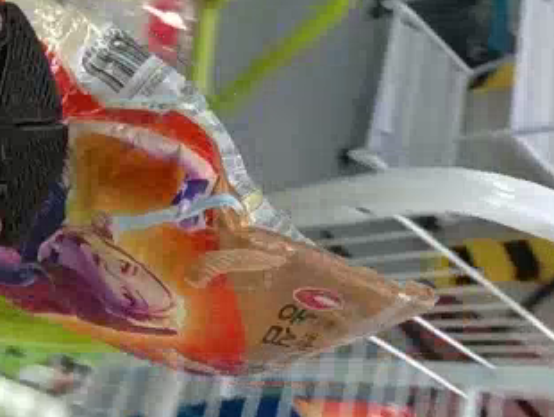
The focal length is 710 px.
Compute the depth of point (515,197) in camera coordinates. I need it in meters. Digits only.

0.279

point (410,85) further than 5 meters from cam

no

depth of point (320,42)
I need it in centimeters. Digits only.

194.1

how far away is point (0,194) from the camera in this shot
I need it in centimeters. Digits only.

15.9

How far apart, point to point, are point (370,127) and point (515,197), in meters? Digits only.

1.621

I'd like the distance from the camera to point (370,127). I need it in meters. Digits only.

1.877

